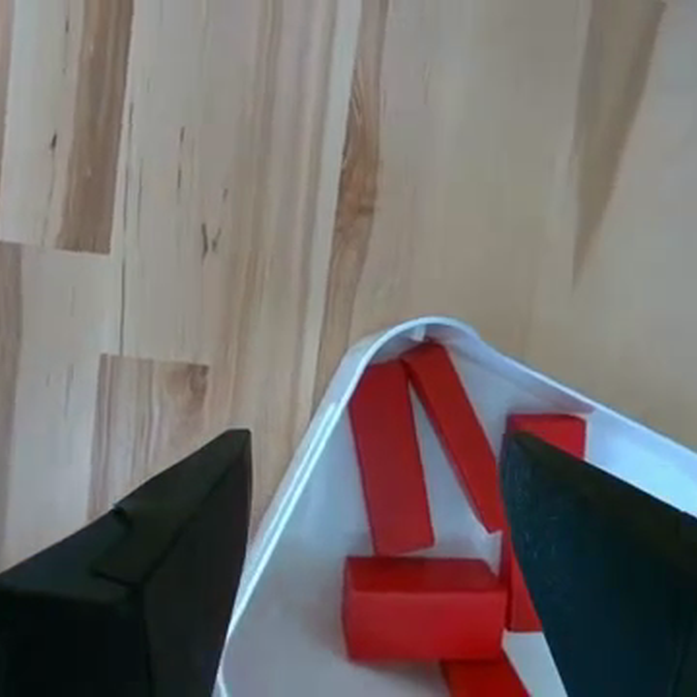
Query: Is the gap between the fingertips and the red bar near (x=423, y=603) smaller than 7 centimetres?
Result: No
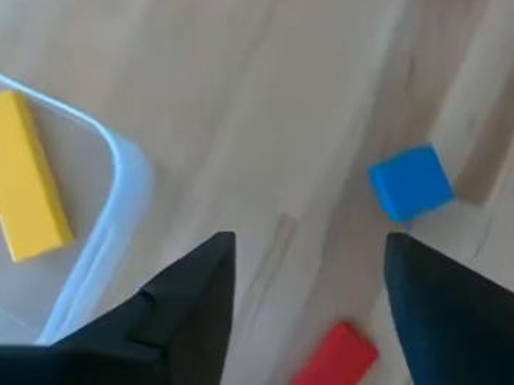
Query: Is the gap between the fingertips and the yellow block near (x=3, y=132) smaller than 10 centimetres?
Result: No
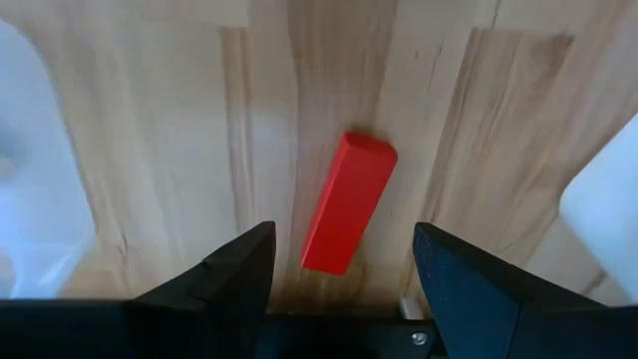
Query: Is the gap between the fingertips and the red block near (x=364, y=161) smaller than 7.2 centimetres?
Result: Yes
